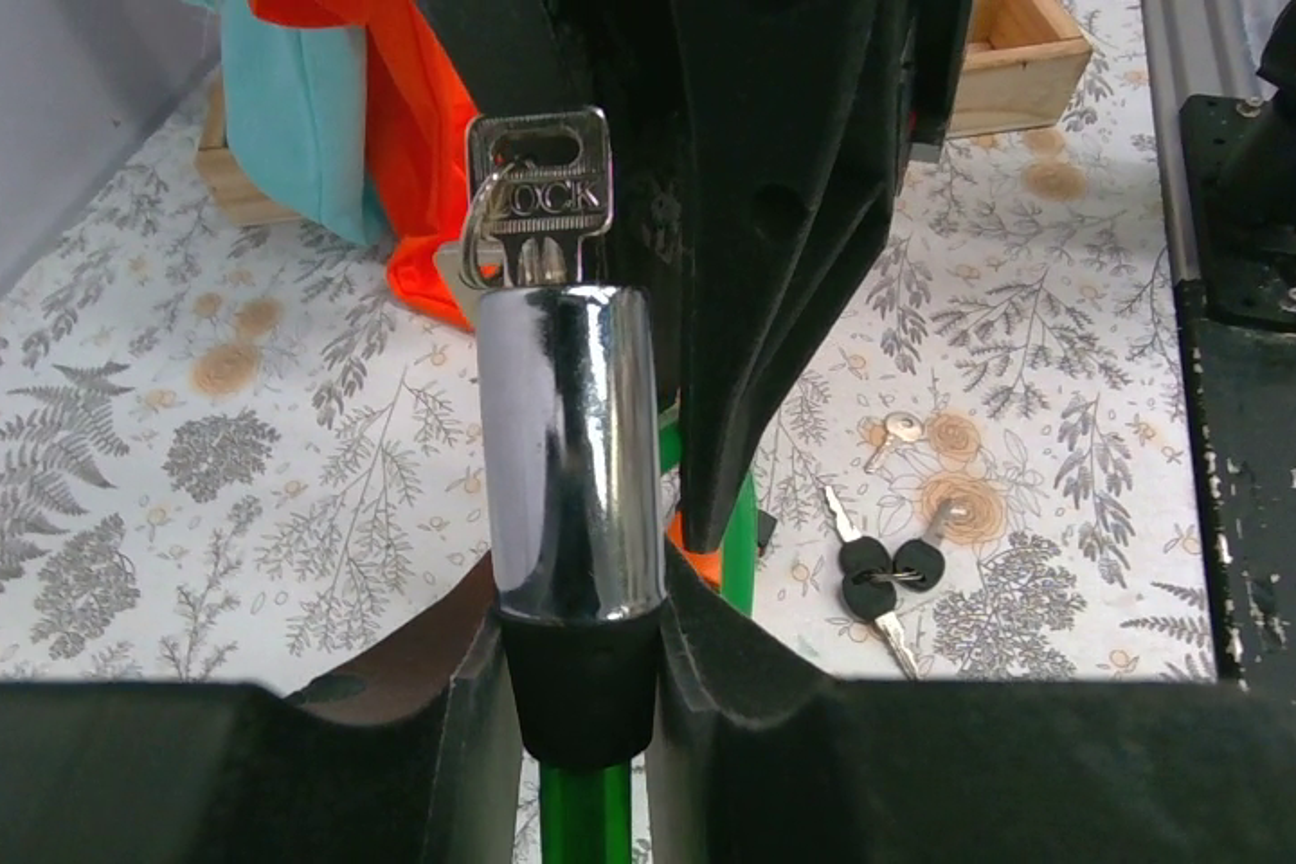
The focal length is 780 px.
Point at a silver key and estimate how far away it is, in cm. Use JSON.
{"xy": [549, 206], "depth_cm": 9.3}
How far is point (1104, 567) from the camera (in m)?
0.358
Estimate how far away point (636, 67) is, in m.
0.110
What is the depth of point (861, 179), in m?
0.134
